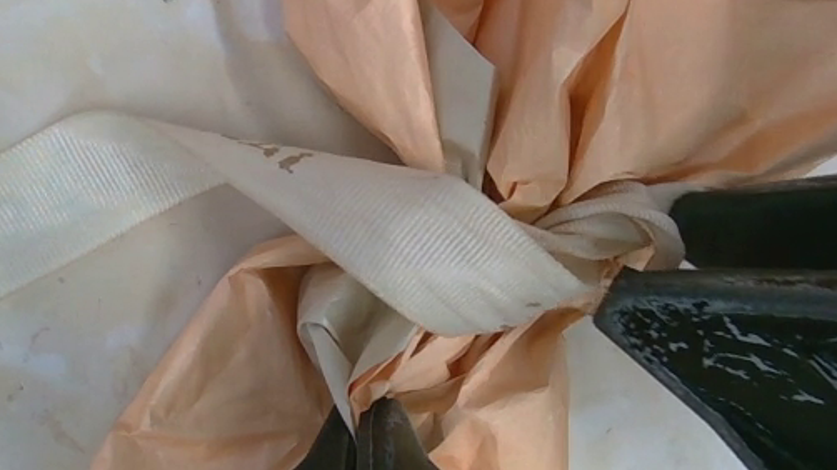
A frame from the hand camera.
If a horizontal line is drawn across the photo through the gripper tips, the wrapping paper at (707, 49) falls above it.
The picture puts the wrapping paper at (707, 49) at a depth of 13.5 centimetres.
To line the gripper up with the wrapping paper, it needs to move 6.4 centimetres right.
